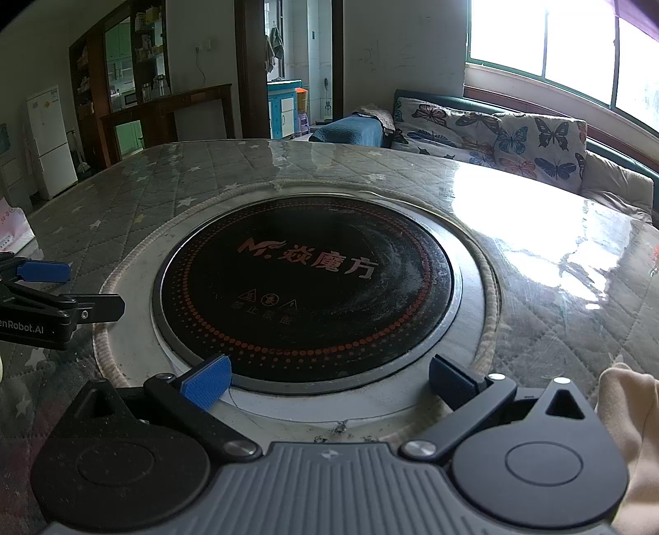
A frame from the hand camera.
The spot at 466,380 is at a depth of 0.10 m.
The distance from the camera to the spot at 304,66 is 3.37 m.
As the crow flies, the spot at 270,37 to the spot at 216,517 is 4.00 m.
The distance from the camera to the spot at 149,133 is 2.30 m.
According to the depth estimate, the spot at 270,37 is 2.66 m from the camera.
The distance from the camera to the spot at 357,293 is 0.21 m.
